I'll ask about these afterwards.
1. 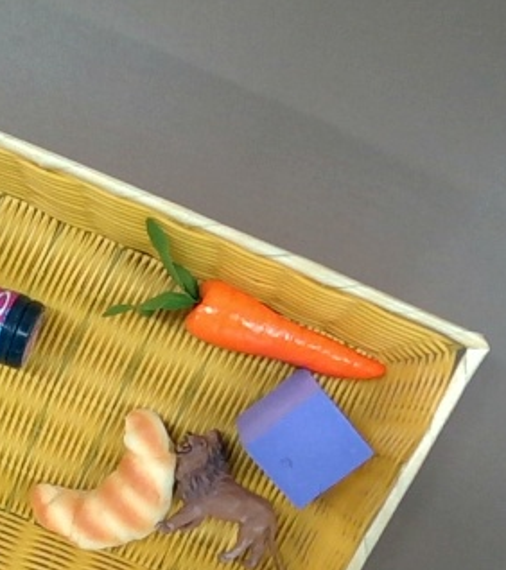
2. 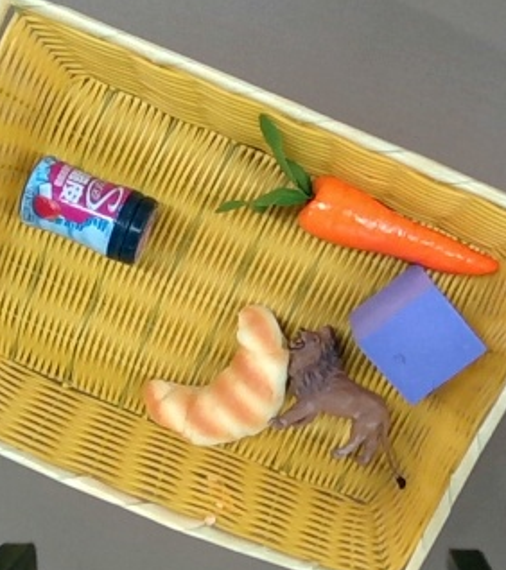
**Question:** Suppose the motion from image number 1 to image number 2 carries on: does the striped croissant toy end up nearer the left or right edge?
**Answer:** right

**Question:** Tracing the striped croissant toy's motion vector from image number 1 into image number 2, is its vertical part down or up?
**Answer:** up

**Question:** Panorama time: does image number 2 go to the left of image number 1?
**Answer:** yes

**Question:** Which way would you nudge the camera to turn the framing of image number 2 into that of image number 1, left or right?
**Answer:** right

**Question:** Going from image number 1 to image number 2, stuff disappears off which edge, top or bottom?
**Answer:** top

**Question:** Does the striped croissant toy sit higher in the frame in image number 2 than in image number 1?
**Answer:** yes

